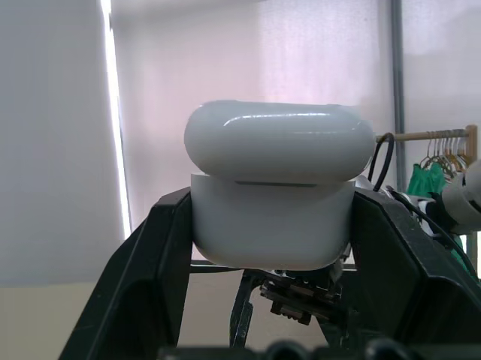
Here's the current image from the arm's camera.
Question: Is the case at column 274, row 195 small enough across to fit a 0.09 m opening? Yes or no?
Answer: Yes

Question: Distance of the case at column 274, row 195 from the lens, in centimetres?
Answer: Around 8.5 cm.

